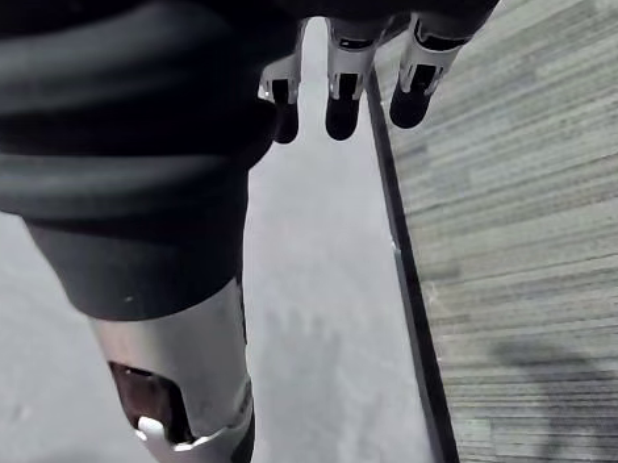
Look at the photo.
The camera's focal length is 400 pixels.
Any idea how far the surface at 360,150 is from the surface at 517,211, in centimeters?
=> 27.8 cm or so.
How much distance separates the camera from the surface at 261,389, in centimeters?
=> 38.5 cm, roughly.
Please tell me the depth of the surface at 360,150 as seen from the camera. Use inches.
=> That's 29.3 in.
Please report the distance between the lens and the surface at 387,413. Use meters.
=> Roughly 0.551 m.
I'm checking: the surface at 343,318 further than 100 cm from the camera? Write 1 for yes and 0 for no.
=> 0
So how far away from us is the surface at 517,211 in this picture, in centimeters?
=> Maybe 64.3 cm.
